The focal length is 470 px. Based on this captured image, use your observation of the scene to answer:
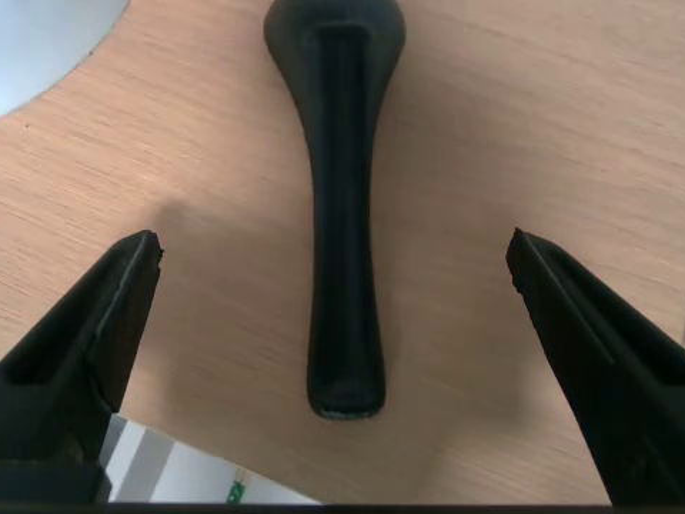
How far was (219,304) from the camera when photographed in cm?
14.7

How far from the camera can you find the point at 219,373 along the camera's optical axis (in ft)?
0.464

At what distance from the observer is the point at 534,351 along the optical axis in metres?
0.150

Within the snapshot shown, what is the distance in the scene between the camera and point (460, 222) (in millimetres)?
161

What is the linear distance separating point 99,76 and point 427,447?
171 mm

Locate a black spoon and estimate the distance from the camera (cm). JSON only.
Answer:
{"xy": [344, 214], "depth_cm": 14.4}

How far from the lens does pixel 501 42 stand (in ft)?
0.602

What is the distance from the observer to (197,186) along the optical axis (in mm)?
159

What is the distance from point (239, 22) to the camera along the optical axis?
174mm

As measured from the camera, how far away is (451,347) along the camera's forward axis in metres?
0.148

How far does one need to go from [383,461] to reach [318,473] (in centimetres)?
1.9

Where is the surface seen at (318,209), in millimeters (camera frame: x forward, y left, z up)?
(146, 8, 15)

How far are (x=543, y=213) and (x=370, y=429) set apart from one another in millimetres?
93

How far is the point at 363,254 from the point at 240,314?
43mm

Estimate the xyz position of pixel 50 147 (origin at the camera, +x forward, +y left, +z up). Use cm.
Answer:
(15.8, 10.5, 3.9)
